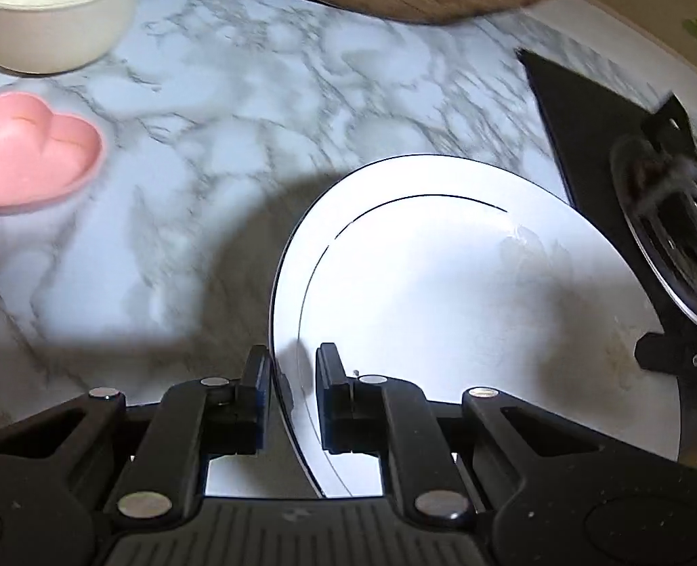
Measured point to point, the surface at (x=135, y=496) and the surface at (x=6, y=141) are nine inches apart.
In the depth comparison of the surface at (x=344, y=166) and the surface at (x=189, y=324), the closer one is the surface at (x=189, y=324).
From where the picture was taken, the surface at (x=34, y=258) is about eight inches away.
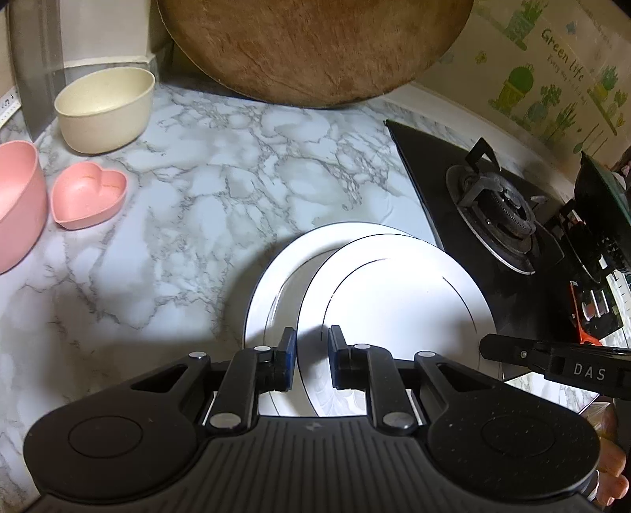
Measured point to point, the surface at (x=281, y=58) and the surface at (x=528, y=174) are twenty-eight inches apart.
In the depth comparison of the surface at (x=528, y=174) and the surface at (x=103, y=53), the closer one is the surface at (x=103, y=53).
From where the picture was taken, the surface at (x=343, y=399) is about six inches away.
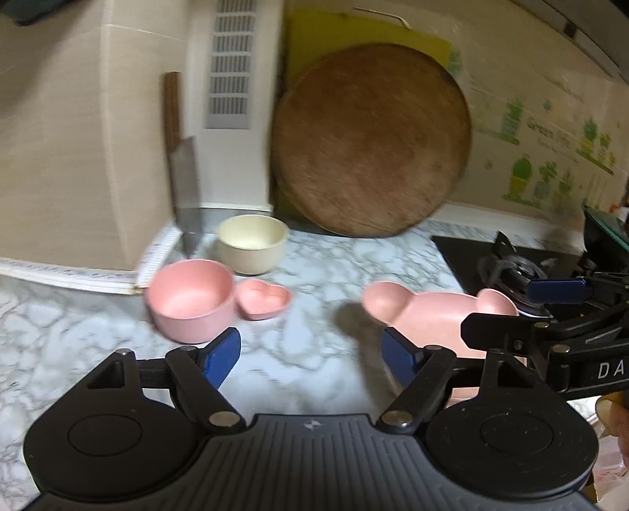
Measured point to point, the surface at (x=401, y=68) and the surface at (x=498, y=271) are fifteen inches apart.
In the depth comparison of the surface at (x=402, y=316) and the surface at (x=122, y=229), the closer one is the surface at (x=122, y=229).
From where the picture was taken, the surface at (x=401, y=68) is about fifteen inches away.
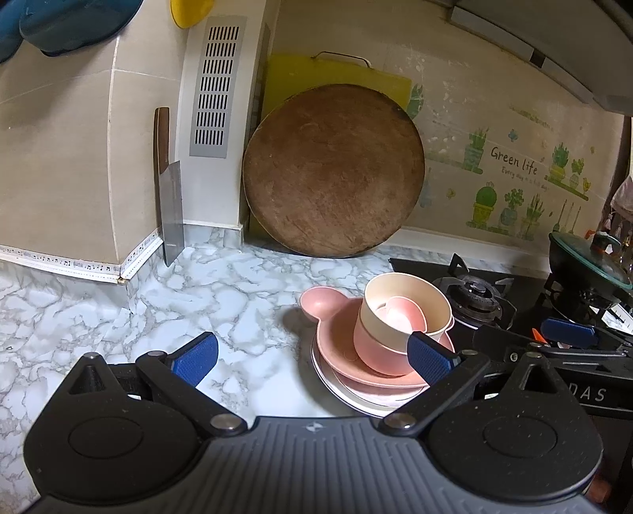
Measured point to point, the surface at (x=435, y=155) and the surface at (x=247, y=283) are twenty-two inches apart.
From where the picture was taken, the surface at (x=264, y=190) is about twenty-three inches away.
